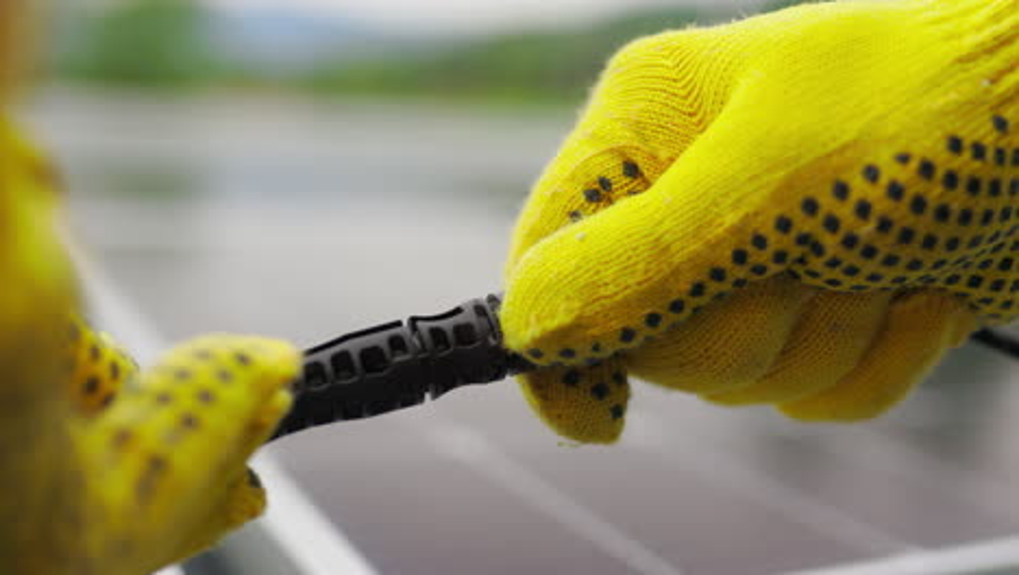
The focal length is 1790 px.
Q: need width of the black cable near (401,364)
(Unit: m)
A: Maybe 0.017 m.
